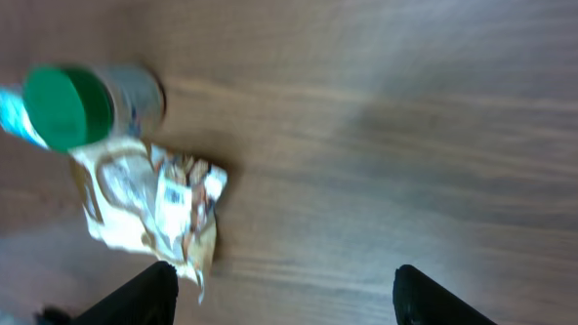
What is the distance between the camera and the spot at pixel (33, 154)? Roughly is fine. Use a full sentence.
The camera depth at the spot at pixel (33, 154) is 41 cm.
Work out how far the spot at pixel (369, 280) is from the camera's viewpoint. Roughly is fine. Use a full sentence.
The photo places the spot at pixel (369, 280) at a depth of 28 cm.
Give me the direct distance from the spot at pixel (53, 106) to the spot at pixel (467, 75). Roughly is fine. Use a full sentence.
The spot at pixel (467, 75) lies at a distance from the spot at pixel (53, 106) of about 30 cm.
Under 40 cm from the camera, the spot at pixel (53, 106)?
yes
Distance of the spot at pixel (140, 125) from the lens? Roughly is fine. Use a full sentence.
The photo places the spot at pixel (140, 125) at a depth of 28 cm.
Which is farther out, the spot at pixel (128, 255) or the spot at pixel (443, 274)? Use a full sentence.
Of the spot at pixel (128, 255) and the spot at pixel (443, 274), the more remote from the camera is the spot at pixel (128, 255).
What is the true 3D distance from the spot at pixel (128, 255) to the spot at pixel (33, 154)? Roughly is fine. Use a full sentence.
The distance from the spot at pixel (128, 255) to the spot at pixel (33, 154) is 18 cm.
